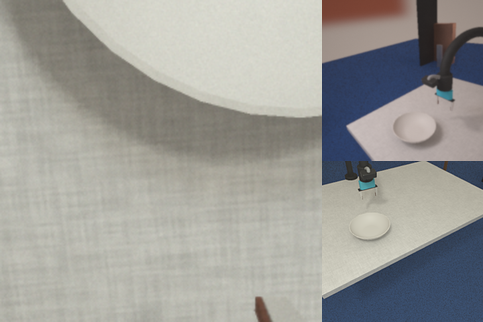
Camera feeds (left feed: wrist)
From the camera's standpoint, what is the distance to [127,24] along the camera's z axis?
0.19 metres

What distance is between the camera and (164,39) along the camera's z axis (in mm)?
199

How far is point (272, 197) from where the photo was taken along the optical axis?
0.24 metres

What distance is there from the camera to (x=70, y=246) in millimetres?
246
